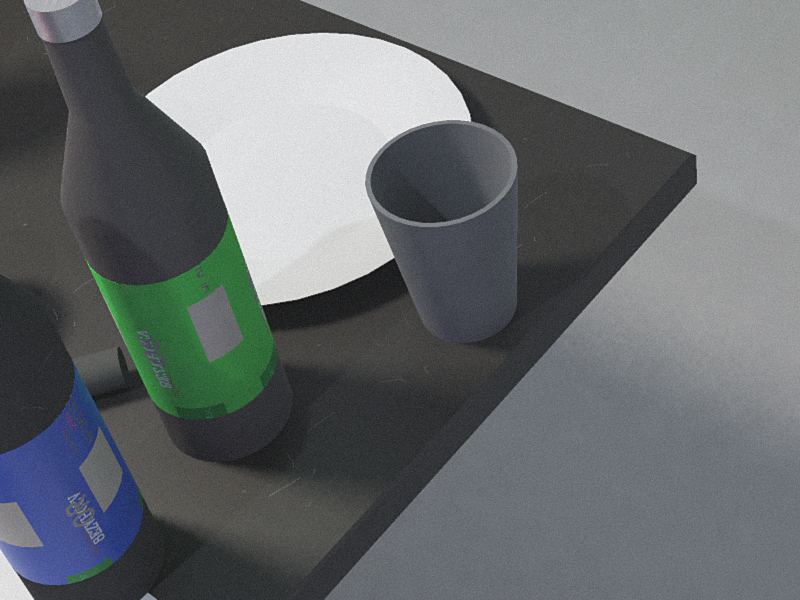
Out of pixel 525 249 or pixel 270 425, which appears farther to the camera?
pixel 525 249

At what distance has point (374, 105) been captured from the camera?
3.381 feet

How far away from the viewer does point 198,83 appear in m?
1.063

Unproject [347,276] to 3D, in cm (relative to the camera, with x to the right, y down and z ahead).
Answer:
(-3.2, -1.4, 90.7)

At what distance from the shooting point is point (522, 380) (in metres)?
1.966

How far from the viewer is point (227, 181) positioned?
1009 millimetres

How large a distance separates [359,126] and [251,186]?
0.281ft

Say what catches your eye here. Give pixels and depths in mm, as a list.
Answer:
- bottle (162, 248): 731 mm

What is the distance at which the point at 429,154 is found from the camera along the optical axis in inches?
33.94

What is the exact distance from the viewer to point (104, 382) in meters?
0.888

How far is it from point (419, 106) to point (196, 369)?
0.298 m

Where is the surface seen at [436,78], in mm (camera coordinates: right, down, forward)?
(25, -149, 1017)

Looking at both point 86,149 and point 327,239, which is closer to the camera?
point 86,149

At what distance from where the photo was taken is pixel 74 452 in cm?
71.5

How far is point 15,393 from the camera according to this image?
2.195 ft

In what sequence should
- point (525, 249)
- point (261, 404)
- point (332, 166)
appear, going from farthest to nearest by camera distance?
point (332, 166) → point (525, 249) → point (261, 404)

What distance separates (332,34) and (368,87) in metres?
0.056

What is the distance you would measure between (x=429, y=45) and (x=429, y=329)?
163.1 cm
